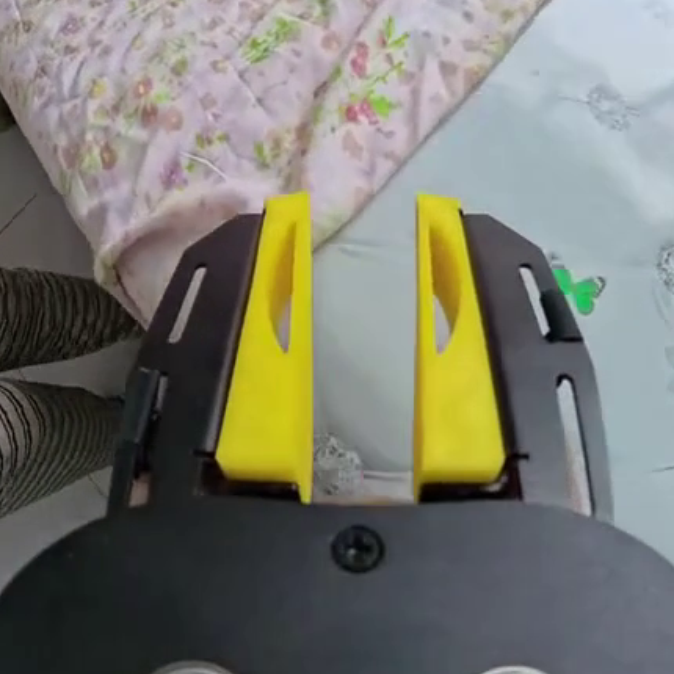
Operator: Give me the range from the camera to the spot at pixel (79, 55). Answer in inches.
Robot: Approx. 9.4 inches
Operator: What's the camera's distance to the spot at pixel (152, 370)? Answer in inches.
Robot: Approx. 3.0 inches
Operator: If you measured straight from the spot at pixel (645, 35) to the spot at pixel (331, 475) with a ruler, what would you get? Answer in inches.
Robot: Approx. 14.8 inches
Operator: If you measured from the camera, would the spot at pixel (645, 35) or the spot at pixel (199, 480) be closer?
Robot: The spot at pixel (199, 480)
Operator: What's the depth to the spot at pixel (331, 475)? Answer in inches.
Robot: Approx. 8.7 inches
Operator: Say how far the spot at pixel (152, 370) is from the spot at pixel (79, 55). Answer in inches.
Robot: Approx. 11.8 inches
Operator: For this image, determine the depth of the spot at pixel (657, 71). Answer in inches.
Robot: Approx. 9.0 inches
